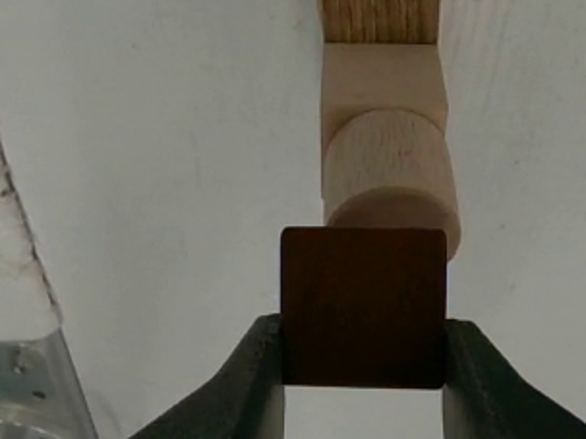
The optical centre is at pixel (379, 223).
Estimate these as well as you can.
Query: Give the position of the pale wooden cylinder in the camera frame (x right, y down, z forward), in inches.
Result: (0.1, -0.4, 6.1)
